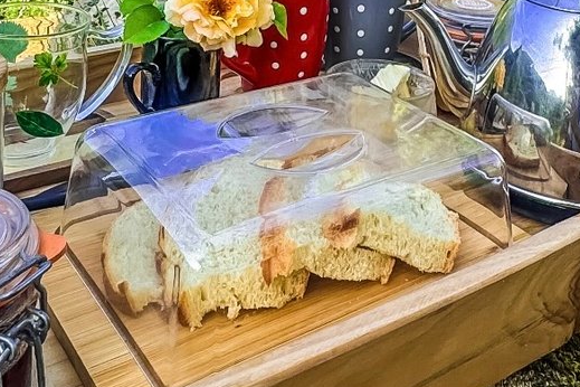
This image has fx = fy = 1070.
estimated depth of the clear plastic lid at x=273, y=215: 56.2 centimeters
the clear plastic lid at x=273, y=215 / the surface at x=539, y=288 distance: 15.4 centimeters
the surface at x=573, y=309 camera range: 62.3 centimeters
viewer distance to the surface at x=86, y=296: 57.5 centimeters
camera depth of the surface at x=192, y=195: 56.8 centimeters
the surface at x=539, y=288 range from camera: 58.9 centimeters
